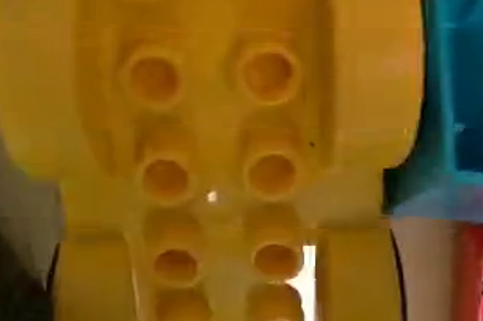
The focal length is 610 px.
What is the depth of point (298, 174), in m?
0.088
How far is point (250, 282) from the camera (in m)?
0.099
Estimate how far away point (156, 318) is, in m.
0.099
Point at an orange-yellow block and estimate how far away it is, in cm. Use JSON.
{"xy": [206, 61], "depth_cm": 8.6}
